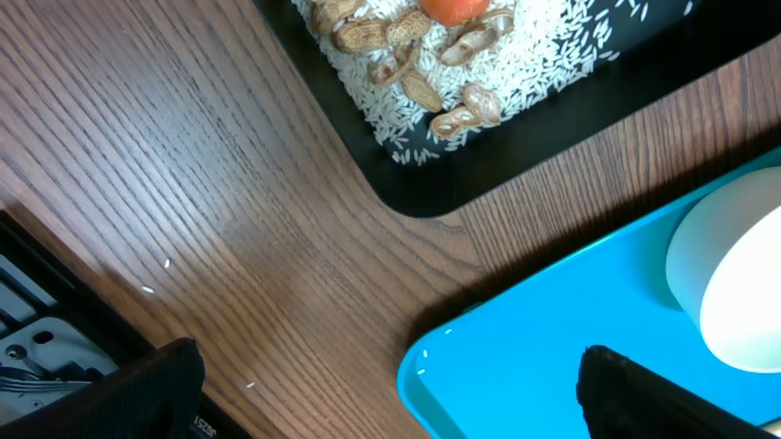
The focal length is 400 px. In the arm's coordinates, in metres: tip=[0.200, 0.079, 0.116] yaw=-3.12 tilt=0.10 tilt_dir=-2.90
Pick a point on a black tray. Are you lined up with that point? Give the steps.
Black tray: at (681, 46)
Going straight down, the gripper lands at: (369, 186)
Offset right in the picture ≈ 0.137 m
Offset up in the picture ≈ 0.069 m
Picture right, in the arm's axes = (cos(yaw), sin(yaw)) = (cos(-3.12), sin(-3.12)) = (-1.000, -0.022)
Picture up, in the arm's axes = (-sin(yaw), cos(yaw)) = (0.022, -1.000)
Move = offset right × picture right + offset up × picture up = 0.137 × (-1.000, -0.022) + 0.069 × (0.022, -1.000) = (-0.135, -0.072) m
Target = tip + move = (0.200, 0.079) + (-0.135, -0.072) = (0.065, 0.007) m
Distance to move = √((-0.135)² + (-0.072)²) = 0.153 m
Lined up (within 0.02 m)? 0.153 ≥ 0.02, so no
